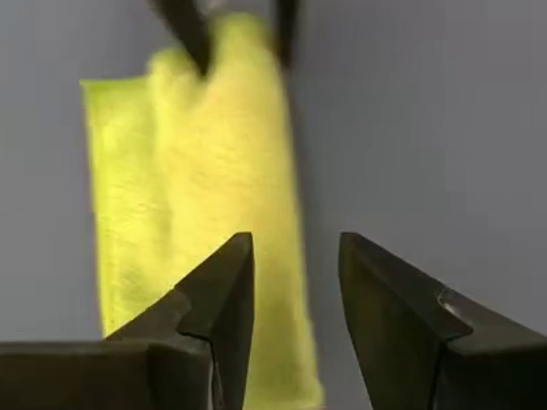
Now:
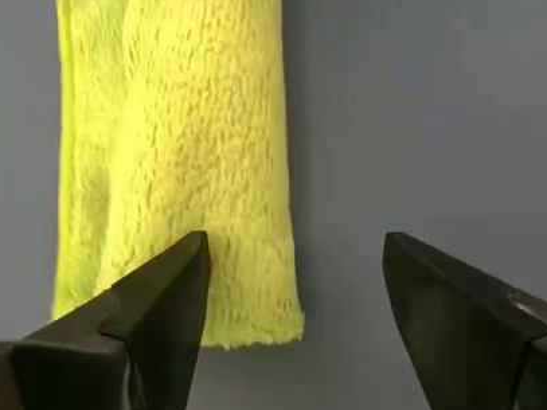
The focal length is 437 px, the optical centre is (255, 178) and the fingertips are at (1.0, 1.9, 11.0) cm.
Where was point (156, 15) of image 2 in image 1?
[181, 129]
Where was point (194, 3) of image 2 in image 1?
[215, 122]
